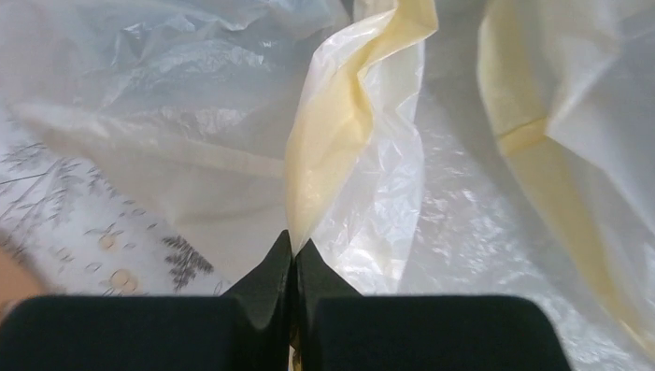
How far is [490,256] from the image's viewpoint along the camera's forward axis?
0.879ft

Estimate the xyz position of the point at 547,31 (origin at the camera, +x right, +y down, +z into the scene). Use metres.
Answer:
(0.124, -0.087, 0.233)

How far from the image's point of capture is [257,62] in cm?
24.5

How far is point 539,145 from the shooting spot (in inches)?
9.91

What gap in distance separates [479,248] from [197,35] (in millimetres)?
225

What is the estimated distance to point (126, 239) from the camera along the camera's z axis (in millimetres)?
241

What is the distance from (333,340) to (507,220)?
26.3cm

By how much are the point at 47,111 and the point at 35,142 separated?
0.82 inches

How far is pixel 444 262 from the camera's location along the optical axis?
265 millimetres

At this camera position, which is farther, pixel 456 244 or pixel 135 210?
pixel 456 244

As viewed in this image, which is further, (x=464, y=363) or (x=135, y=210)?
(x=135, y=210)

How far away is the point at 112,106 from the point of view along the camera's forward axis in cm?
23.9

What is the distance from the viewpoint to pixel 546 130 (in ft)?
0.809

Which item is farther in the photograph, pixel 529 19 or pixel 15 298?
pixel 529 19

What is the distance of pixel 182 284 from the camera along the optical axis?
24.4 centimetres

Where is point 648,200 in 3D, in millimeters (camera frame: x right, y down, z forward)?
(188, 9, 246)

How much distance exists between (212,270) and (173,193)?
5.3 centimetres

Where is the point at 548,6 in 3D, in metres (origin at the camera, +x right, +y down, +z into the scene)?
(0.123, -0.100, 0.230)

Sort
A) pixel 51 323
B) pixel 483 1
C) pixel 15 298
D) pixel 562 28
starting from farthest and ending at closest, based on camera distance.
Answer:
pixel 483 1 → pixel 562 28 → pixel 15 298 → pixel 51 323

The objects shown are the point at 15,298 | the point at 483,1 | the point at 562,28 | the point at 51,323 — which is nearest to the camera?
the point at 51,323

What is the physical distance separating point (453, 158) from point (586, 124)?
0.075 metres

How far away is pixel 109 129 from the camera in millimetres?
237

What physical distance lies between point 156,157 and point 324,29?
0.129 meters
